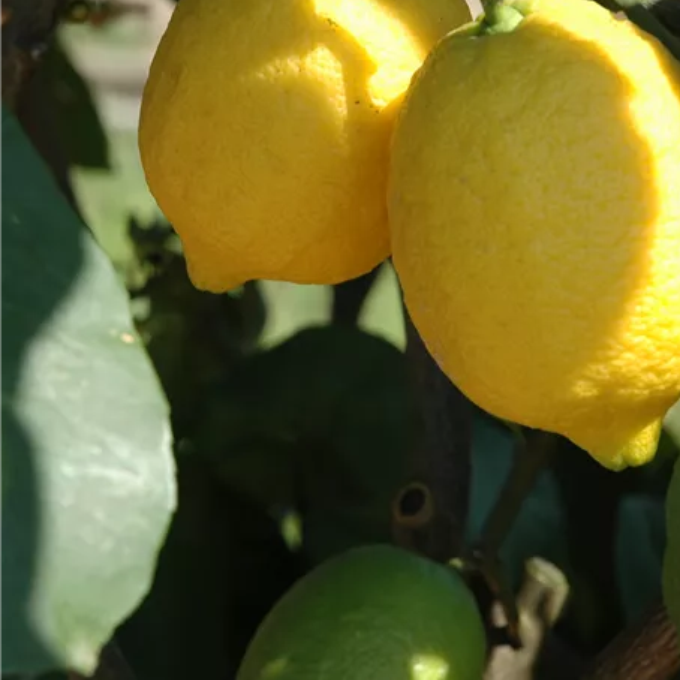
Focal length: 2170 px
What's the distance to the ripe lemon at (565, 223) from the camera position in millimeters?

413

